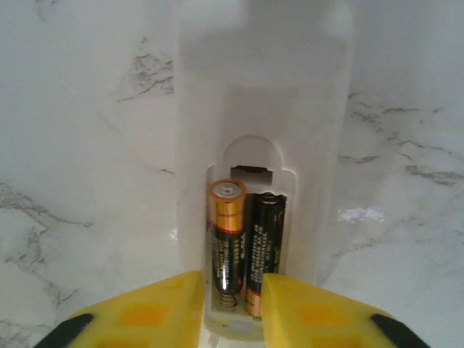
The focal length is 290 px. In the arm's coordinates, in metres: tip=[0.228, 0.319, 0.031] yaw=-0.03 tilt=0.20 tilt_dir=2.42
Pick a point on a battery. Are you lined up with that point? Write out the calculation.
Battery: at (264, 246)
Spot straight below the gripper: (233, 286)
Gap right in the picture: about 0.010 m
Gap up in the picture: about 0.016 m
Picture right, in the arm's axes = (cos(yaw), sin(yaw)) = (cos(-0.03), sin(-0.03)) = (1.000, -0.030)
Picture up, in the arm's axes = (-sin(yaw), cos(yaw)) = (0.030, 1.000)
Move = gap right * picture right + gap up * picture up = 0.010 * (1.000, -0.030) + 0.016 * (0.030, 1.000) = (0.010, 0.016) m
New position = tip + move = (0.228, 0.319) + (0.010, 0.016) = (0.238, 0.335) m
Distance to move = sqrt(0.010^2 + 0.016^2) = 0.019 m
Lined up (within 0.02 m)? 0.019 < 0.02, so yes
